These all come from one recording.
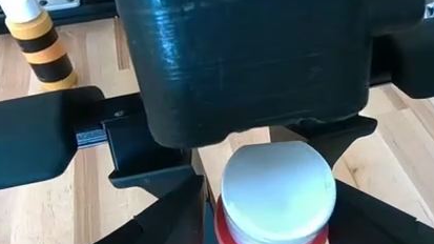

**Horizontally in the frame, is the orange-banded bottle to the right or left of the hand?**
Left

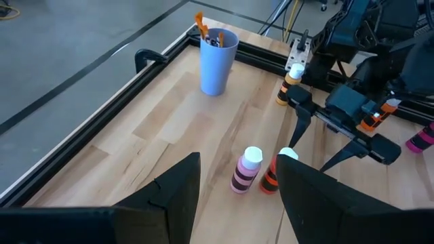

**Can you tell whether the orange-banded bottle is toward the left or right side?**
Right

